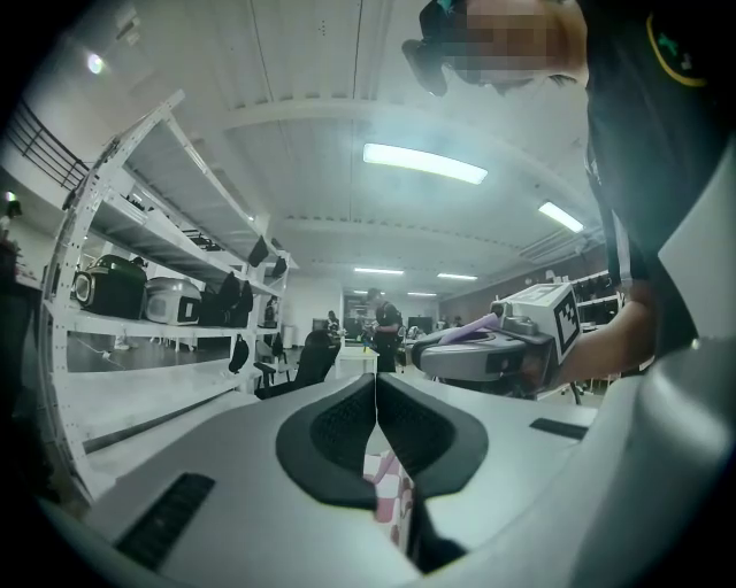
Query: Is the distance from the camera to pixel x=422, y=286 greater than the distance to pixel x=328, y=177?
a. No
b. Yes
Result: b. Yes
Query: I want the depth gap: how far behind pixel x=239, y=362 is pixel x=396, y=244?
a. 1.4m
b. 0.5m
c. 2.5m
d. 0.8m
Result: c. 2.5m
Query: Nearer to camera: pixel x=349, y=368, or pixel x=234, y=325?
a. pixel x=234, y=325
b. pixel x=349, y=368
Result: a. pixel x=234, y=325
Query: camera to pixel x=246, y=232 distance pls
a. 0.4m
b. 0.8m
c. 2.2m
d. 1.3m
Result: d. 1.3m
Query: Report the point-to-point distance between pixel x=349, y=368 and pixel x=396, y=244.
a. 9.5m
b. 16.8m
c. 3.0m
d. 5.4m
Result: c. 3.0m
